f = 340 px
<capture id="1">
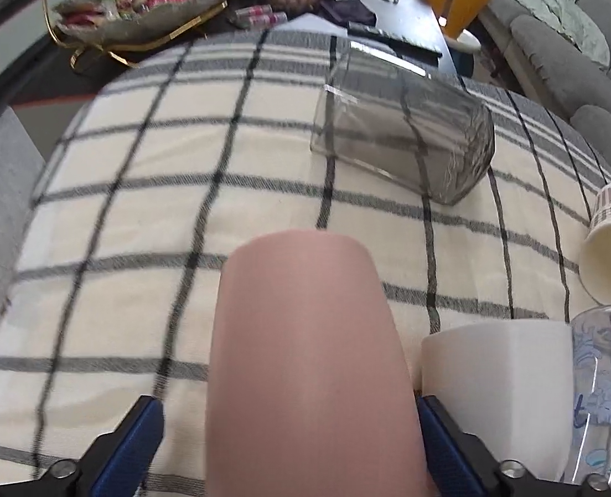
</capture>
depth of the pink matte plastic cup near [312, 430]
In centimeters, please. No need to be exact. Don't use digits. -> seven centimetres
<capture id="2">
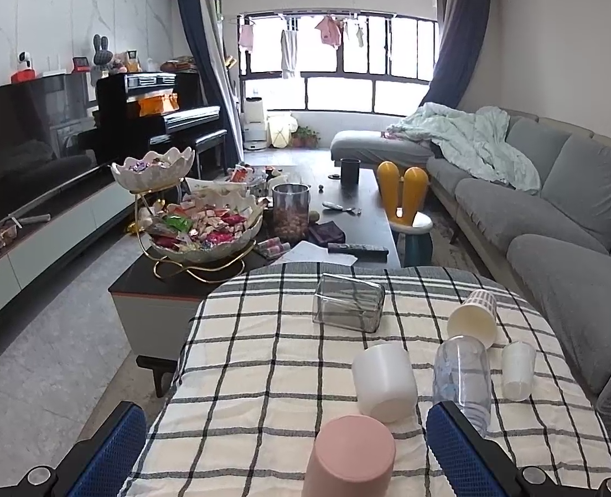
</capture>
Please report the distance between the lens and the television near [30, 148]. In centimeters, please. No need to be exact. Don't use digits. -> one hundred forty-two centimetres
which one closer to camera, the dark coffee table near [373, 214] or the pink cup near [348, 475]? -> the pink cup
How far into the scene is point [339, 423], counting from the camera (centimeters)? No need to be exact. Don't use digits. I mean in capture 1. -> seven centimetres
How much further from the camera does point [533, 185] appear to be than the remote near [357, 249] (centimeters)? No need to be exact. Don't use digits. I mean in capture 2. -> eighty-three centimetres
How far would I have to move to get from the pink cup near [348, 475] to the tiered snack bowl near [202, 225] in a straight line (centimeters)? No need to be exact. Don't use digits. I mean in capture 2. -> seventy centimetres
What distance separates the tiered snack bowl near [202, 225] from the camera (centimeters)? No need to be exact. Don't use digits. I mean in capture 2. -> seventy-nine centimetres
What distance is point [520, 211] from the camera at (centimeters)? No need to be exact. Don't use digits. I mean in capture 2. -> one hundred twenty-six centimetres
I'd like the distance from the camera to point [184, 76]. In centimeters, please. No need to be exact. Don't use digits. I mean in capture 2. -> three hundred centimetres
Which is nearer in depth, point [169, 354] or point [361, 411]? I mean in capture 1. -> point [361, 411]
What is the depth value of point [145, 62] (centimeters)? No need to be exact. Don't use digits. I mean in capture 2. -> two hundred fifty-eight centimetres
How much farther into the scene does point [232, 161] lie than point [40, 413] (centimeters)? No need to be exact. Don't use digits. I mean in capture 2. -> two hundred fifty-eight centimetres
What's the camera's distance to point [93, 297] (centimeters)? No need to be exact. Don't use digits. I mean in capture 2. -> one hundred thirty-nine centimetres
